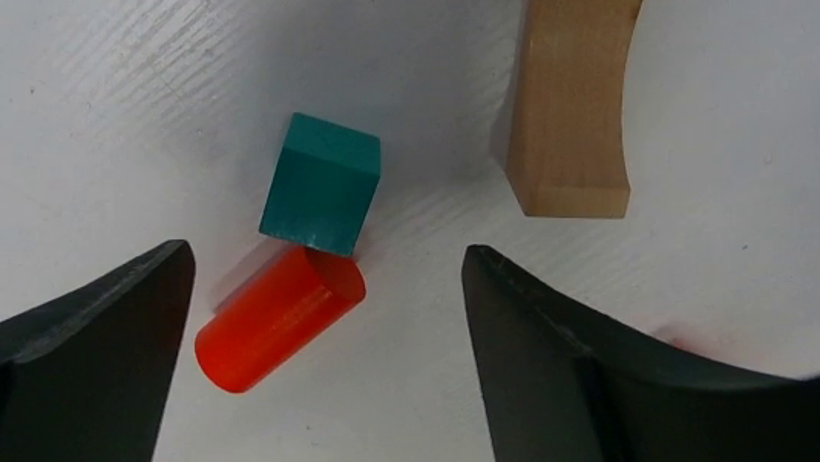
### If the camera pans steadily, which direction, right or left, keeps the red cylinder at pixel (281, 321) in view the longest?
Left.

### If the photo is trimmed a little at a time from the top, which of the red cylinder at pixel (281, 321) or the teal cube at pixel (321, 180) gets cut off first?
The teal cube.

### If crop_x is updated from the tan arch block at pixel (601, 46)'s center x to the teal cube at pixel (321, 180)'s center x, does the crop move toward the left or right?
Left.

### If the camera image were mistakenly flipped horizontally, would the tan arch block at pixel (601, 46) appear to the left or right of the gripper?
Left.

